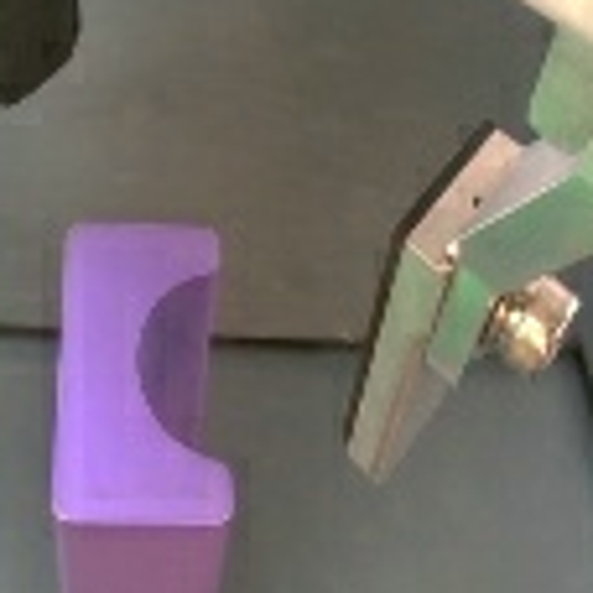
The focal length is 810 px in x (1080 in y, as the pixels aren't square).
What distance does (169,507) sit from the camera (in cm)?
15.5

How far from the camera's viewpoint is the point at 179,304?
18.7cm

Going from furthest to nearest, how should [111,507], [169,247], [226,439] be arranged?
[226,439]
[169,247]
[111,507]

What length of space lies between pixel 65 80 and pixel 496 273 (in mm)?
257

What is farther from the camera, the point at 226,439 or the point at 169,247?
the point at 226,439

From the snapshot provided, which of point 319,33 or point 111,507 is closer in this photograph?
point 111,507

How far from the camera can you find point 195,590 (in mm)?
172

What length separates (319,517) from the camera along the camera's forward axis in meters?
0.331

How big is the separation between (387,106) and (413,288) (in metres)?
0.246

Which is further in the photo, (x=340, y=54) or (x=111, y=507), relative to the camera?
(x=340, y=54)

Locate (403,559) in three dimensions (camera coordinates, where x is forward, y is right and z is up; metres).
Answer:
(0.329, 0.041, -0.079)

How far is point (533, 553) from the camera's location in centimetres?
34.2

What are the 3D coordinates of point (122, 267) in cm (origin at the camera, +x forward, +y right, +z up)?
(18.2, -4.0, 0.5)

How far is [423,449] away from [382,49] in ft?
0.417

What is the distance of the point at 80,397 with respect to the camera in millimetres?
163

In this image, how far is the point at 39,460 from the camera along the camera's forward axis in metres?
0.318

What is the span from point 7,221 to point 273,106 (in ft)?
0.386

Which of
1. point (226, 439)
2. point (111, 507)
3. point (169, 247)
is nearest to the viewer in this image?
point (111, 507)

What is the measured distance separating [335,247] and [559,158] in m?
0.256

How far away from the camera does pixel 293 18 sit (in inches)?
13.60

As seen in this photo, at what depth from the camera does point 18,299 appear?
337mm

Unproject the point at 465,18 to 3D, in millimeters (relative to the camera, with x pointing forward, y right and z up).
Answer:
(359, 68, 86)
